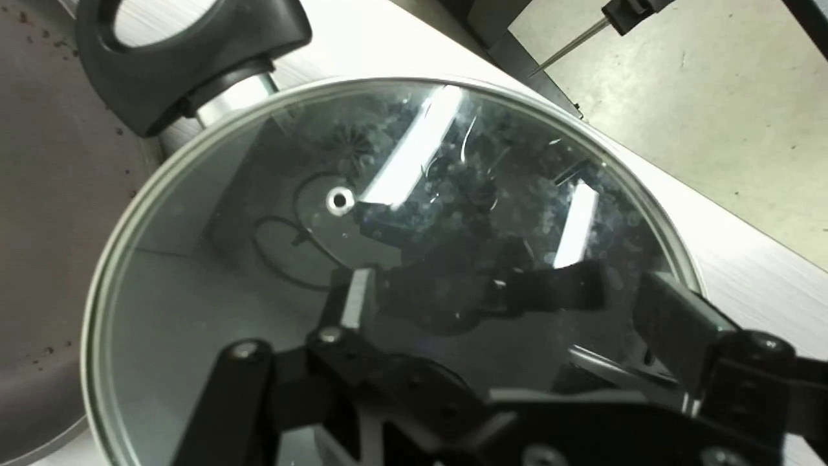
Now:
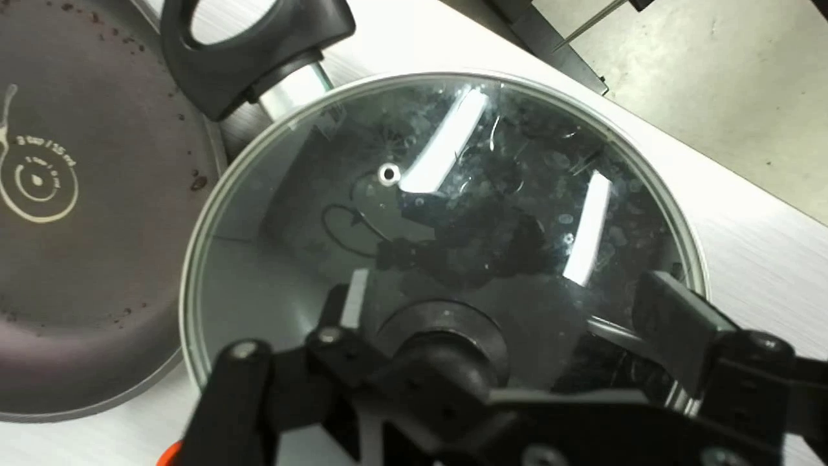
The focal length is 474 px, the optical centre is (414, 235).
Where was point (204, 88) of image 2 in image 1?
[129, 97]
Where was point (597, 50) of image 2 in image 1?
[572, 78]
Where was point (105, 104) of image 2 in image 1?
[30, 114]
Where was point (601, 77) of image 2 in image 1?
[576, 105]
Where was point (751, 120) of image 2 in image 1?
[720, 151]
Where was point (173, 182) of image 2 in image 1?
[107, 204]
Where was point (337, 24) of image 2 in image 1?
[291, 30]
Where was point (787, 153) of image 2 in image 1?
[754, 184]
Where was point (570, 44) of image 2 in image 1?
[546, 70]
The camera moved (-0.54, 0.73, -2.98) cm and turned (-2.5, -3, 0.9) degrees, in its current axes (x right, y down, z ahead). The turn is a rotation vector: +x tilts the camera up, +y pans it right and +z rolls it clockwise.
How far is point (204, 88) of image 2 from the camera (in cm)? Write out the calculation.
In image 1: (129, 97)
Lens distortion: small
Corrected for the turn = (129, 97) rotated by (2.5, 3, -0.9) degrees = (156, 83)
Shift in x = 156 - 204 = -48 px
Pixels from centre = 156 - 414 = -258 px
Depth = (focal length · move right - pixels from centre · move ahead) / shift = (474 · (-0.54) - (-258) · (-2.98)) / (-48) = (-255.96 - 768.84) / (-48) = -1024.8 / (-48) = 21.3 cm
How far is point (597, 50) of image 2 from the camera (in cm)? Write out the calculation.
In image 1: (572, 78)
Lens distortion: small
Corrected for the turn = (572, 78) rotated by (2.5, 3, -0.9) degrees = (600, 49)
Shift in x = 600 - 597 = 3 px, too small to triangulate
Depth ≈ 112.1 cm
